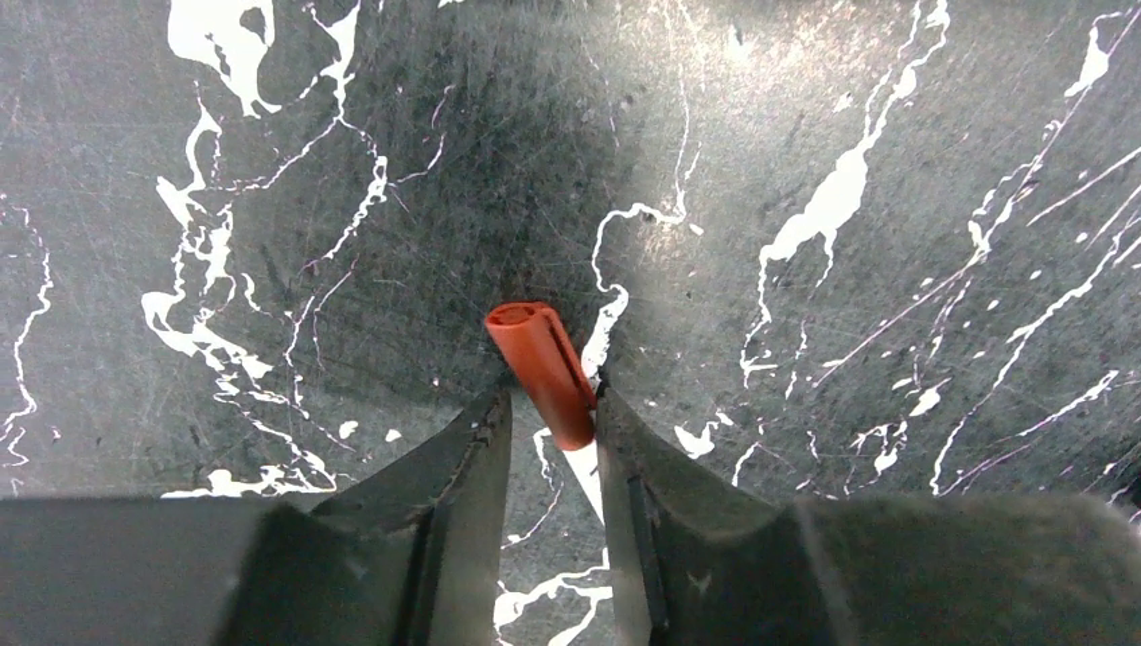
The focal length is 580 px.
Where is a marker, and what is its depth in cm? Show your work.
Pixel: (525, 326)
Edge pixels: (523, 387), (576, 355)
Span in pixels = √((576 - 523)² + (387 - 355)²) = 62 px
True span ≈ 1.4 cm
Distance = focal length · true span / span in pixels = 580 · 1.4 / 62 = 13.1 cm
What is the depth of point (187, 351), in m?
0.14
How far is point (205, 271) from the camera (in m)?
0.13
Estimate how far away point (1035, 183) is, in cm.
12.2
